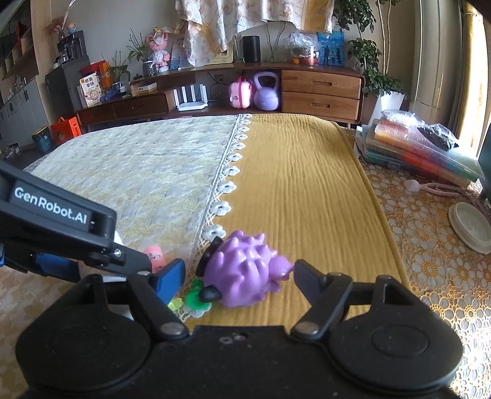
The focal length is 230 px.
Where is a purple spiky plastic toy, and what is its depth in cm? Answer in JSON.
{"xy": [242, 270], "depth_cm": 12.9}
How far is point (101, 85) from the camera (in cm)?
175.8
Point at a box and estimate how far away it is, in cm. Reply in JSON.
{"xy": [67, 129], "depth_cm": 172.5}
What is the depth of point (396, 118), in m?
0.290
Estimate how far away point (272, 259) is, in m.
0.142
